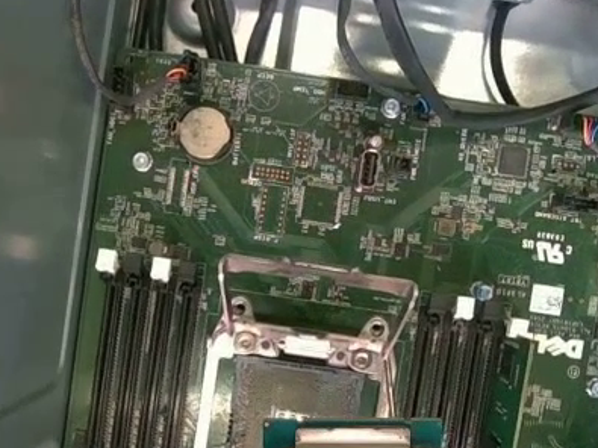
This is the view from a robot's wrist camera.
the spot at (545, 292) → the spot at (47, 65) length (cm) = 20.2
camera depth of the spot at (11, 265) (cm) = 18.8
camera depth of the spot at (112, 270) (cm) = 22.6
